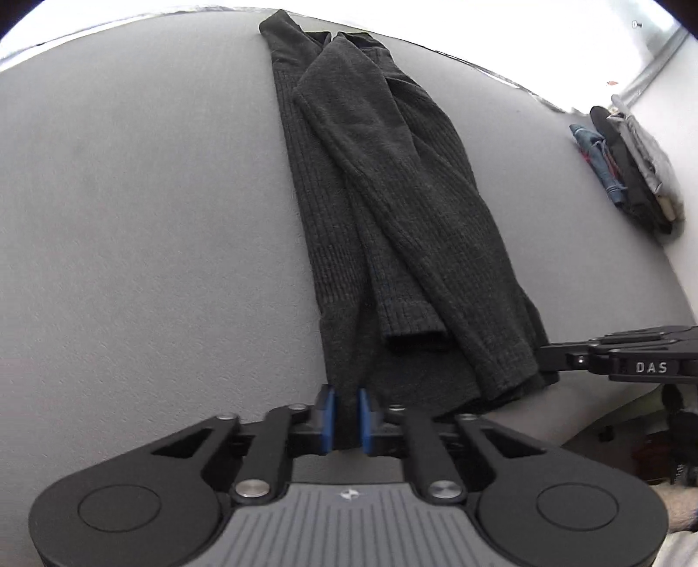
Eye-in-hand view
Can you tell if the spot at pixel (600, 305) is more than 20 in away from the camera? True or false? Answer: False
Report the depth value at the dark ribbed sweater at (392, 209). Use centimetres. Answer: 19.3 cm
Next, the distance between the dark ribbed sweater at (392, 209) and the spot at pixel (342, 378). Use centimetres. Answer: 10.9 cm
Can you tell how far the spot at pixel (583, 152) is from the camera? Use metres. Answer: 0.557 m
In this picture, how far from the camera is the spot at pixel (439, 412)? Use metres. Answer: 0.165 m
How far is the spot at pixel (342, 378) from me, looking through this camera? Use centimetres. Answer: 15.0 cm
